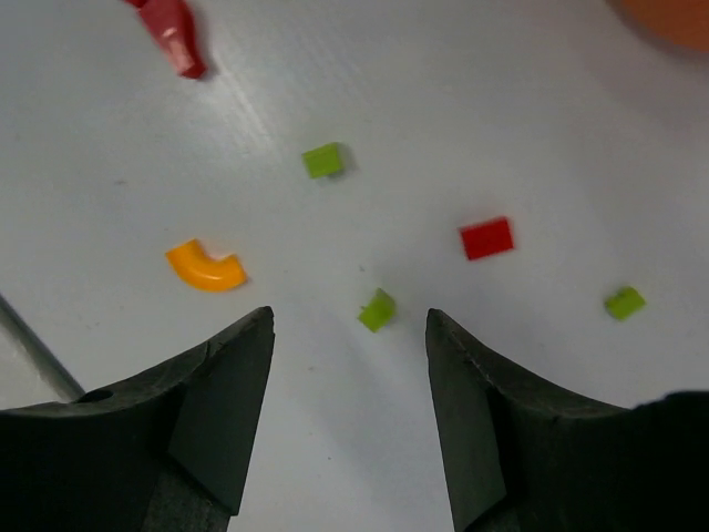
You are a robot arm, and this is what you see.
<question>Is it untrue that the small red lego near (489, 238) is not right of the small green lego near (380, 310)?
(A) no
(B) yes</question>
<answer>B</answer>
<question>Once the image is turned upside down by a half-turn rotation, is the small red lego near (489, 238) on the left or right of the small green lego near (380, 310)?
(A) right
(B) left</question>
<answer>B</answer>
